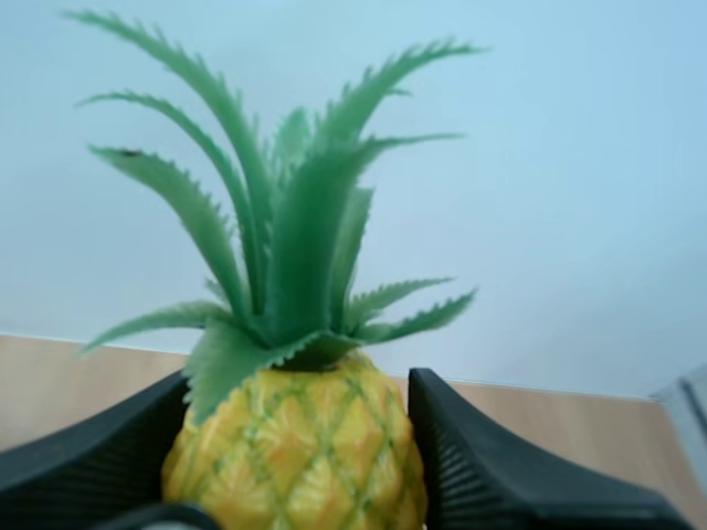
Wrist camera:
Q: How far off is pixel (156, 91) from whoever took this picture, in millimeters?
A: 211
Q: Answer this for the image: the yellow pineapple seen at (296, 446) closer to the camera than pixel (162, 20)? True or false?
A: true
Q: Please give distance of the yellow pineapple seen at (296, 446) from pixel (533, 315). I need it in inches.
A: 12.0
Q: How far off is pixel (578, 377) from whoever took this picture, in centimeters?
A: 42.1
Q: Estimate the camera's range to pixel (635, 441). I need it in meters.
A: 0.431
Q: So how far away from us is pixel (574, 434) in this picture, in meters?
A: 0.427
